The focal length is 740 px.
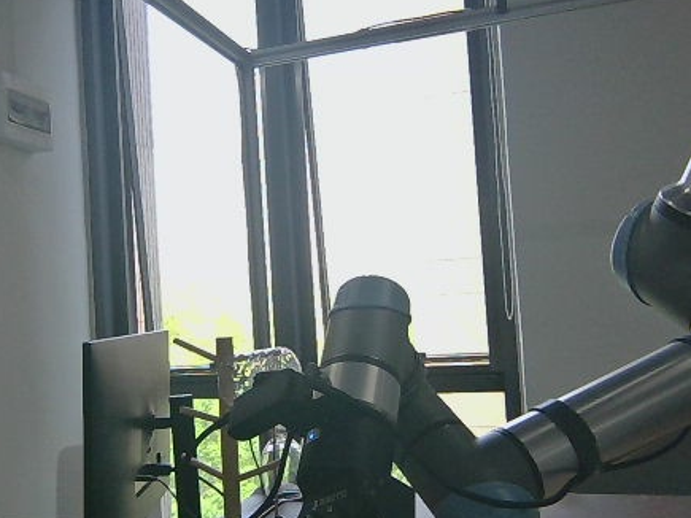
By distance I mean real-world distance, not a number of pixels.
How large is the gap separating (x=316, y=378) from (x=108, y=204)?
2.832 meters

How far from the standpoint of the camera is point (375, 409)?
0.568 m

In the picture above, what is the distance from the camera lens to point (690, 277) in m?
0.747

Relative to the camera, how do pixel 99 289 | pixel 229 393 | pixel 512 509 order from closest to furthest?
1. pixel 512 509
2. pixel 229 393
3. pixel 99 289

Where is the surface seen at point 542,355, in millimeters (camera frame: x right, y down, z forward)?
(637, 313, 2441)

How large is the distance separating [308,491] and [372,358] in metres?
0.121

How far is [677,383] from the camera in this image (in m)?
0.664

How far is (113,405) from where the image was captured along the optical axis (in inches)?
43.02

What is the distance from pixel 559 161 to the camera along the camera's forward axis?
7.975 feet

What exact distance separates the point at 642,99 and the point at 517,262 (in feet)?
2.069

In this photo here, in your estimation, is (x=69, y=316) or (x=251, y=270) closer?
(x=251, y=270)

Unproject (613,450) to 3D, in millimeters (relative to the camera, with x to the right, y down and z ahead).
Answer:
(230, 165, 647)

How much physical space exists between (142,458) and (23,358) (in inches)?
65.44

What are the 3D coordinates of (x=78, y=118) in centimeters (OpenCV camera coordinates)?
(-114.2, -60.3, 311.1)

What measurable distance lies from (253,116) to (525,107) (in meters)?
1.198

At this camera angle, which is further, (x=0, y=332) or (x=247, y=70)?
(x=0, y=332)

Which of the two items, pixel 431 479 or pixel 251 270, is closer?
pixel 431 479

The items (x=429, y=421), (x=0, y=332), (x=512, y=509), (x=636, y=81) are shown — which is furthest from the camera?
(x=0, y=332)

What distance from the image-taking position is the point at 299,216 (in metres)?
3.104

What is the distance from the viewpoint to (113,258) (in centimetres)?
319.8

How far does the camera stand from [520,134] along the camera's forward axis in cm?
246.9

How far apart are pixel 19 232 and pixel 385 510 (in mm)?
2498

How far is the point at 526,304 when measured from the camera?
2.459 meters
